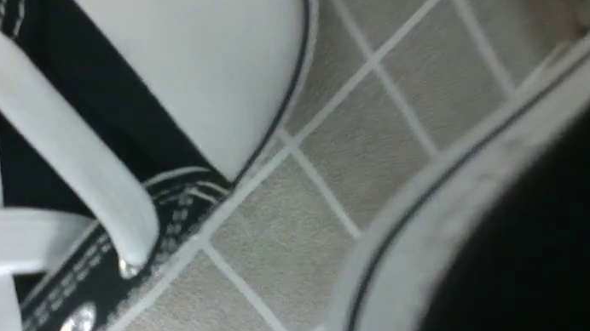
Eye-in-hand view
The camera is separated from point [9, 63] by 132 mm.
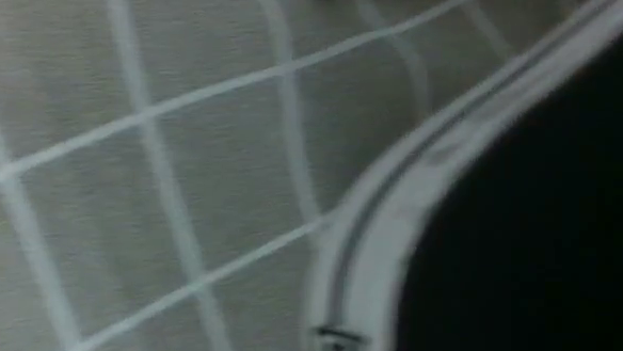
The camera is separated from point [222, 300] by 273 mm.
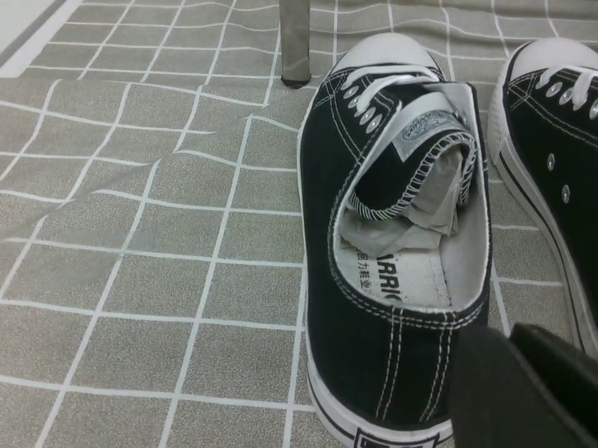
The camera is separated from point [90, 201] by 329 mm.
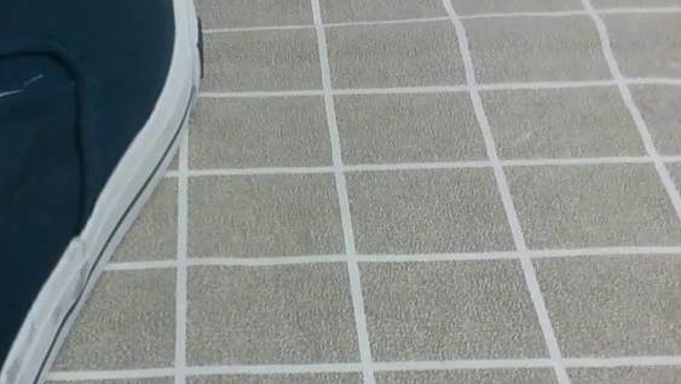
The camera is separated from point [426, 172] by 347 mm.
